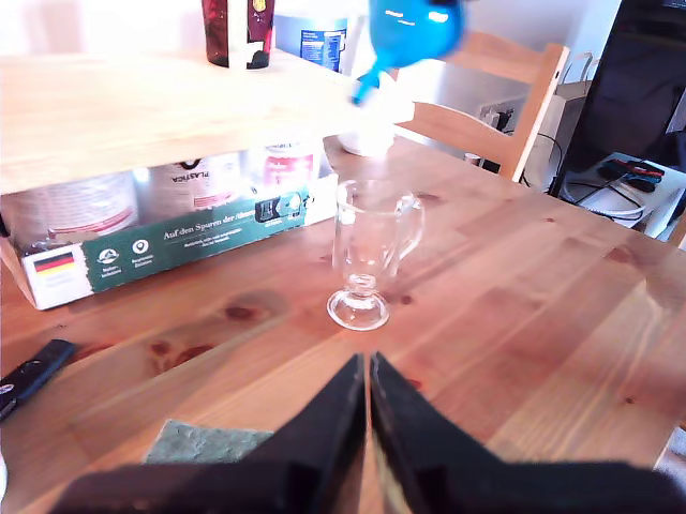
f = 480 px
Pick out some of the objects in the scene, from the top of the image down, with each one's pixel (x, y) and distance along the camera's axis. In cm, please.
- dark red bottle: [217, 30]; 52.3 cm
- blue plastic object: [403, 32]; 33.8 cm
- blue and white container: [323, 41]; 68.1 cm
- wooden chair: [493, 55]; 81.8 cm
- wooden board: [493, 55]; 81.8 cm
- wooden board: [72, 117]; 36.9 cm
- wooden board: [455, 129]; 90.1 cm
- metal can: [293, 165]; 49.6 cm
- metal can: [175, 190]; 42.6 cm
- metal can: [44, 217]; 36.9 cm
- clear glass mug: [378, 224]; 35.9 cm
- wooden board: [546, 328]; 44.5 cm
- black remote control: [23, 382]; 32.0 cm
- green cloth: [177, 442]; 27.9 cm

